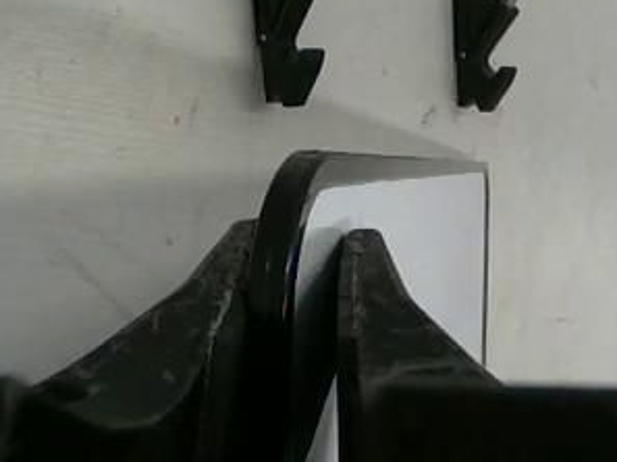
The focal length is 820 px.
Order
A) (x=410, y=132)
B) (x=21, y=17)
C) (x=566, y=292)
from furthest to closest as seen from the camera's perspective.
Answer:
1. (x=566, y=292)
2. (x=410, y=132)
3. (x=21, y=17)

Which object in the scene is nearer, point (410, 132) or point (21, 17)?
point (21, 17)

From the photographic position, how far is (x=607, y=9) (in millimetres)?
579

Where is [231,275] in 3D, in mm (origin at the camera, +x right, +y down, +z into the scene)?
(-11, 6, 117)

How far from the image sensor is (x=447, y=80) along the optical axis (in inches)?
18.89

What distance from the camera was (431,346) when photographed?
0.301 ft

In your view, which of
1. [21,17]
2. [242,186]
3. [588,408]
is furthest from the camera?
[242,186]

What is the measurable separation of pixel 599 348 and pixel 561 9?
0.814ft

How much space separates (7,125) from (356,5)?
197 mm

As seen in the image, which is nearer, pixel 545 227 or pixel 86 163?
pixel 86 163

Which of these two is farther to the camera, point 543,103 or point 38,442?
point 543,103

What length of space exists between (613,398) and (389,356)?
5.4cm

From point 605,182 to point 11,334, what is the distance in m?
0.432

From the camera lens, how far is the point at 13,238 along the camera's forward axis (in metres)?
0.331

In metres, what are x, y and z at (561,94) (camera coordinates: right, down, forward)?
(0.176, -0.094, 0.553)

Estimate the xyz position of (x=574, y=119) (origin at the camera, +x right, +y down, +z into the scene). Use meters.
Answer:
(0.188, -0.079, 0.564)

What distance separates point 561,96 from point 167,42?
1.001 feet

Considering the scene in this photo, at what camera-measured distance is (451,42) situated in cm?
48.0

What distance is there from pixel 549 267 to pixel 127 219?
0.315 metres

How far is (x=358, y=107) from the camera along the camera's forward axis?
438 mm

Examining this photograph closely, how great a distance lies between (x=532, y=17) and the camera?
0.526 meters

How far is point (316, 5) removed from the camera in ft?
1.360

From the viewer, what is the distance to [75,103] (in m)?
0.341
